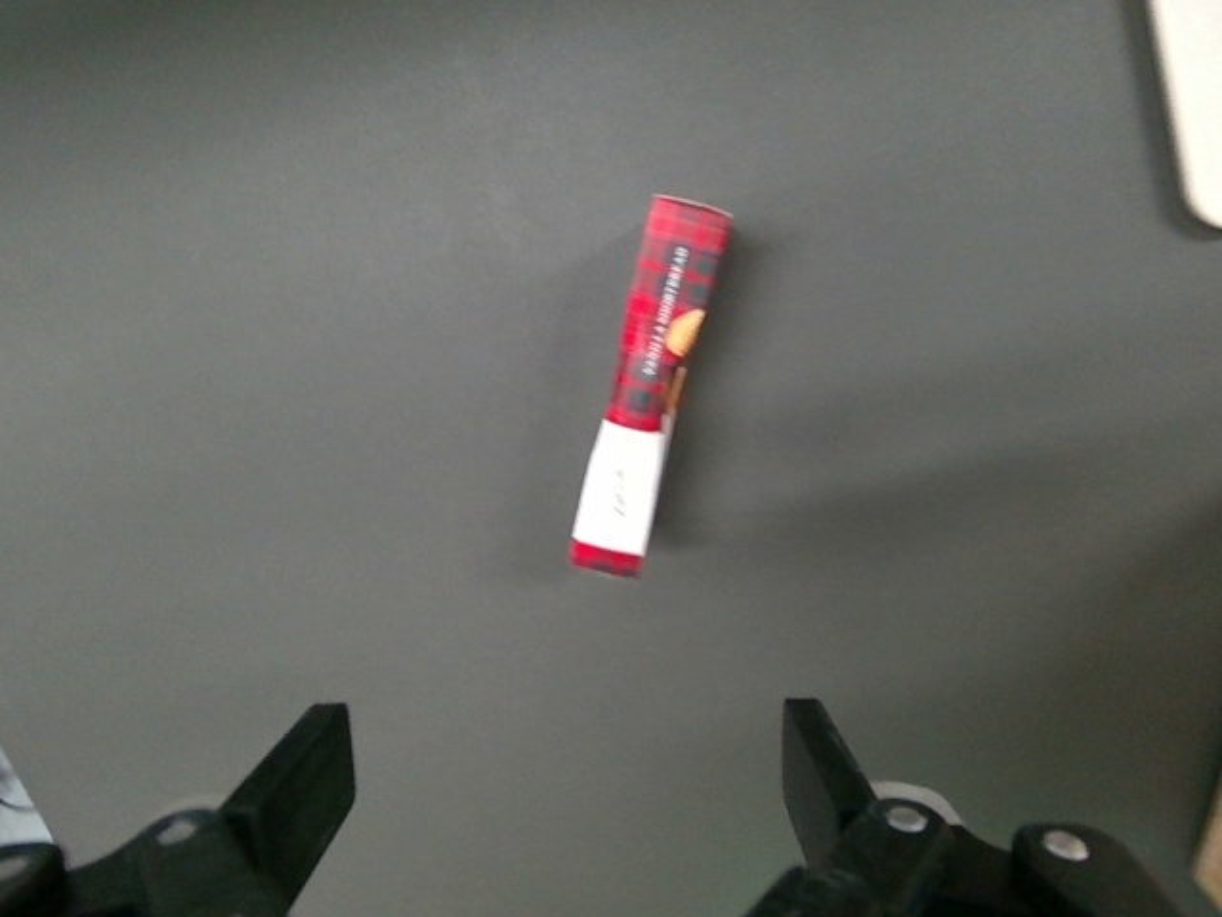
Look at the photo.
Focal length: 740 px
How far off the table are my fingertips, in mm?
350
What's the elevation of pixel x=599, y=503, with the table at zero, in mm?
100
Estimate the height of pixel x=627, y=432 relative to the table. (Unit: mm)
106
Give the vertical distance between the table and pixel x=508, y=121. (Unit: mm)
0
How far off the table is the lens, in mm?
493
